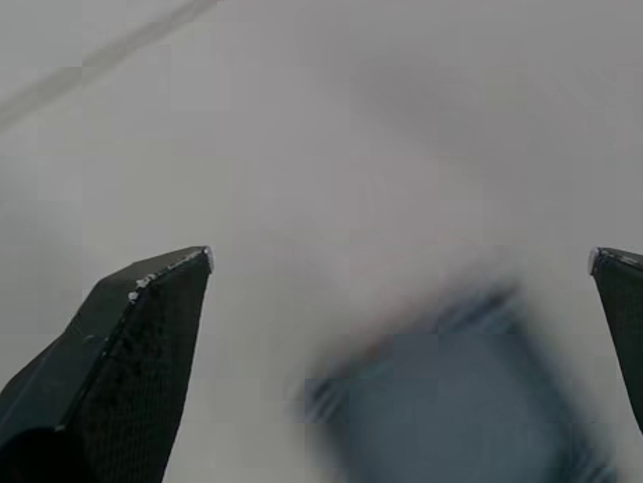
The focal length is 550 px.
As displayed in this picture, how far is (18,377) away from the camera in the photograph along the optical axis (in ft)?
0.208

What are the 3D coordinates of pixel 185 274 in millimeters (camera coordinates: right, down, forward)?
(-21, 5, 89)

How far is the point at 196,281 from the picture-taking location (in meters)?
0.095

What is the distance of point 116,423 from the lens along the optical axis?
0.212 ft

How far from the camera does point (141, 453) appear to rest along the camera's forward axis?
0.233ft

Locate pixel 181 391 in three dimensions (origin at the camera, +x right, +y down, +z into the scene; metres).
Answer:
(-0.022, 0.023, 0.087)

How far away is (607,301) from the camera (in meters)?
0.095

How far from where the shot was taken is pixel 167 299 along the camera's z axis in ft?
0.261

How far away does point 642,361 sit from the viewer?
8.3cm

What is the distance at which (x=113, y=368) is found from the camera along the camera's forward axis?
0.064 m

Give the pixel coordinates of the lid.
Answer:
[461, 425]
